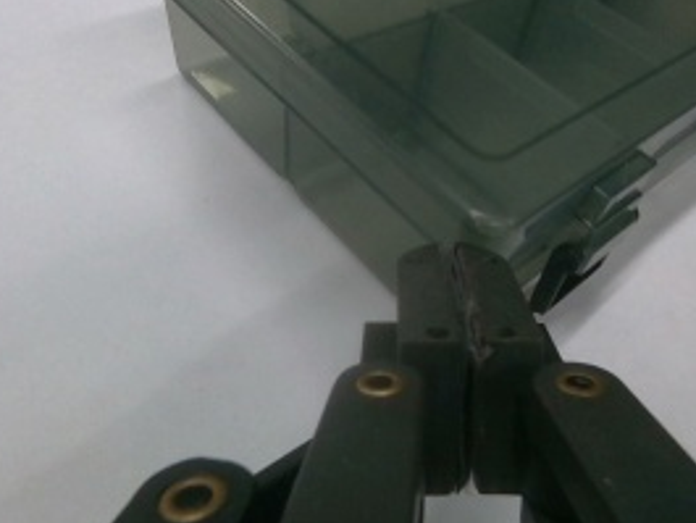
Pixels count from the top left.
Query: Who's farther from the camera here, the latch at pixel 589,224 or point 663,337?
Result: Point 663,337.
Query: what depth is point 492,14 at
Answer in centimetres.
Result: 16.6 cm.
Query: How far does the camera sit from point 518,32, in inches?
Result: 7.0 in.
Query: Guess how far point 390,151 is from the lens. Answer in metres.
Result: 0.111 m.
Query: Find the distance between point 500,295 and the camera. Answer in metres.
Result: 0.081 m.
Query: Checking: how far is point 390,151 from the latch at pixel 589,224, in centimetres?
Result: 4.7 cm.
